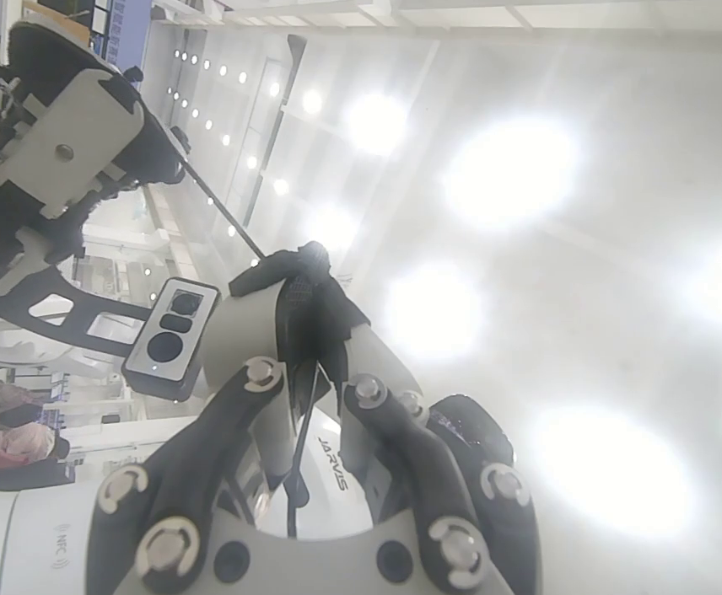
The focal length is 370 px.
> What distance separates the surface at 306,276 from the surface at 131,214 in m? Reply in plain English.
approx 6.95 m
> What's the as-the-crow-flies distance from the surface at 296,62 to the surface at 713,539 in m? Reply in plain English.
Close to 6.81 m.
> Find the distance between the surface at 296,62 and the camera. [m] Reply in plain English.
Roughly 5.58 m.
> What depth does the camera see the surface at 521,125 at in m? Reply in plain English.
The camera is 3.77 m from the surface at 521,125.
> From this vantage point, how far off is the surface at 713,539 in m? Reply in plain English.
2.93 m or so.
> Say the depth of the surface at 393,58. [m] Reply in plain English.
4.69 m, roughly.
